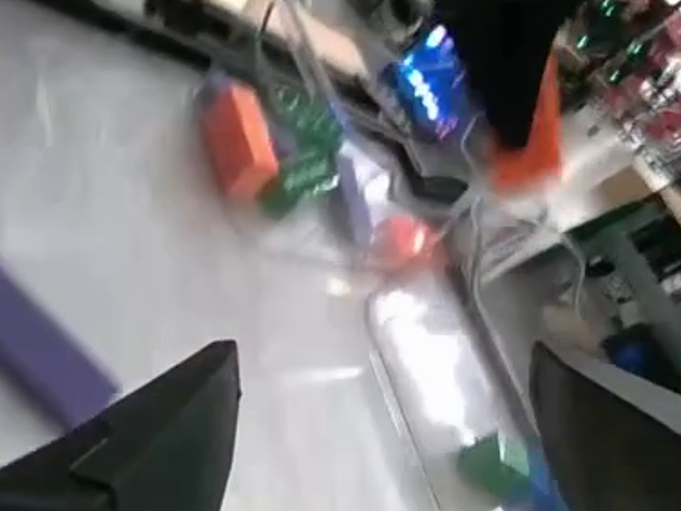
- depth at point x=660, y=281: 297.1 centimetres
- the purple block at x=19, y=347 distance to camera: 21.5 centimetres
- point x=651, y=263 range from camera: 299.9 centimetres
